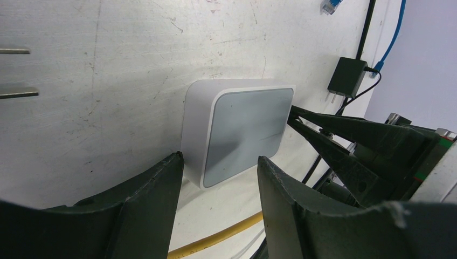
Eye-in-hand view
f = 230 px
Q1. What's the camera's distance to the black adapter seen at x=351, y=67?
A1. About 12 inches

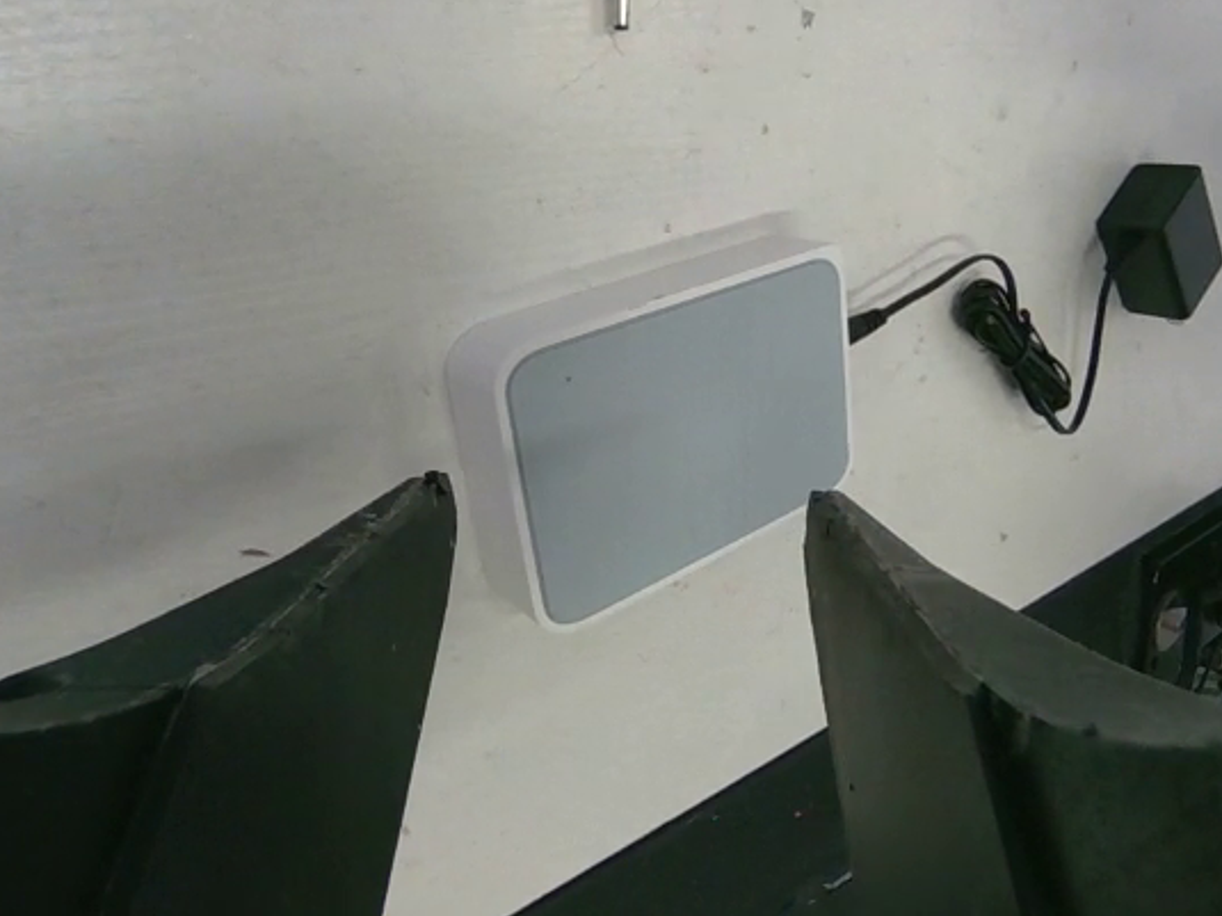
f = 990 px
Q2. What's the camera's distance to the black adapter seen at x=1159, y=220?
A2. About 14 inches

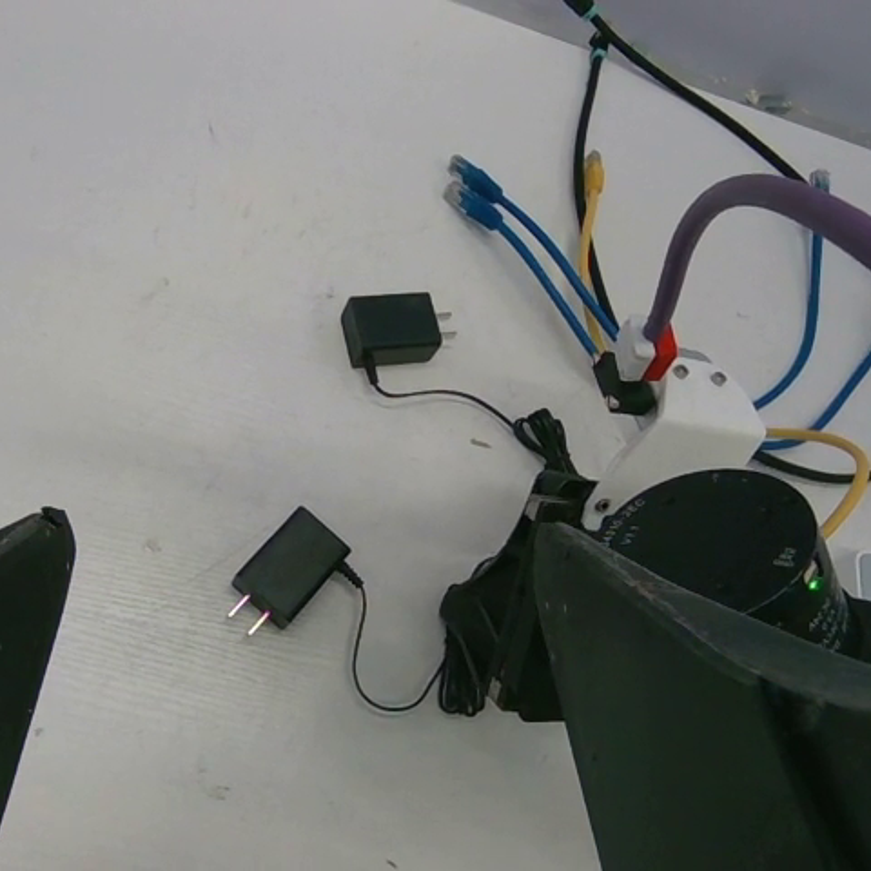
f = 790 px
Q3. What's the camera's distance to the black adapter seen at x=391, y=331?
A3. About 17 inches

